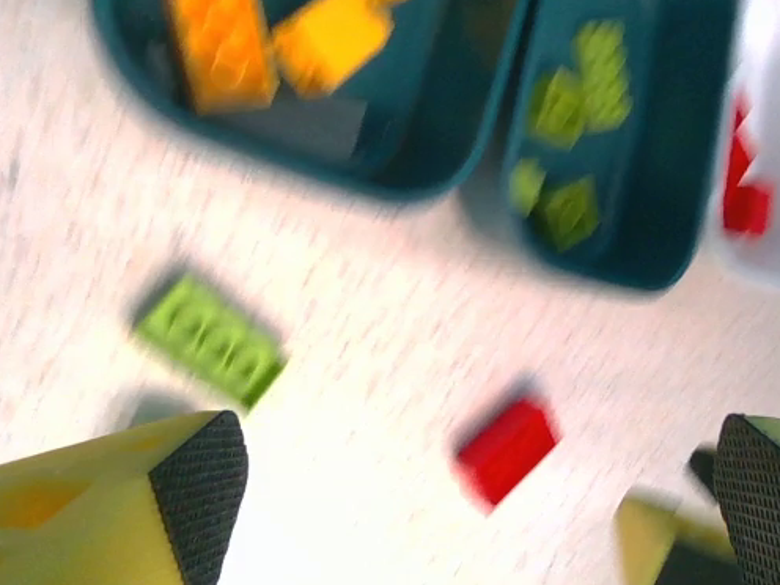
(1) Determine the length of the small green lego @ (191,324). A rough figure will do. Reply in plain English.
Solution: The object referred to as the small green lego @ (191,324) is roughly 63 mm long.
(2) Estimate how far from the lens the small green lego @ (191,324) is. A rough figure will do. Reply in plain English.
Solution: Looking through the camera, the small green lego @ (191,324) is about 265 mm away.
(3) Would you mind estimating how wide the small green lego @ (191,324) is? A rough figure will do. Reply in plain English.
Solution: A grasp on the small green lego @ (191,324) requires a jaw opening of about 32 mm.
